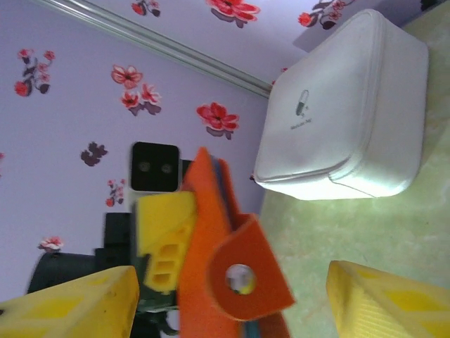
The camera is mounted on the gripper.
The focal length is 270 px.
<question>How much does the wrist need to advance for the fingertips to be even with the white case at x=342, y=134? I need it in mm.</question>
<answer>Around 241 millimetres.</answer>
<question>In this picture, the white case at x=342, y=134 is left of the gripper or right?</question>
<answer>Right.</answer>
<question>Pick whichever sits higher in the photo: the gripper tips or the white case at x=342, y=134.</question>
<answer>The white case at x=342, y=134.</answer>
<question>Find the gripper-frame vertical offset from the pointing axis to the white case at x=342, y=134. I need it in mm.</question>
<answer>Down 25 millimetres.</answer>
